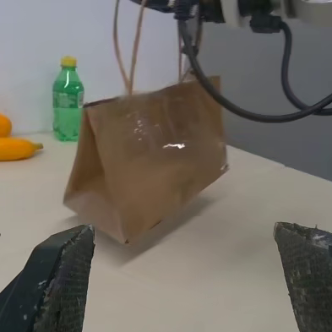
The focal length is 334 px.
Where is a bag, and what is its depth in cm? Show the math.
Pixel: (146, 160)
Edge pixels: (128, 96), (158, 223)
Size in pixels = √((158 - 128)² + (223 - 96)²) = 130 px
Real size ≈ 12.7 cm
Depth = focal length · real size / size in pixels = 334 · 12.7 / 130 = 32.6 cm
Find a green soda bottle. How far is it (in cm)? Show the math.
Pixel: (66, 98)
Edge pixels: (68, 56), (68, 140)
Size in pixels = 140 - 56 = 84 px
Real size ≈ 16.4 cm
Depth = focal length · real size / size in pixels = 334 · 16.4 / 84 = 65.2 cm
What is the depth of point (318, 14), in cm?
25.6
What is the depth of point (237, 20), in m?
0.279
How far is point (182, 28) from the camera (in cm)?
24.6
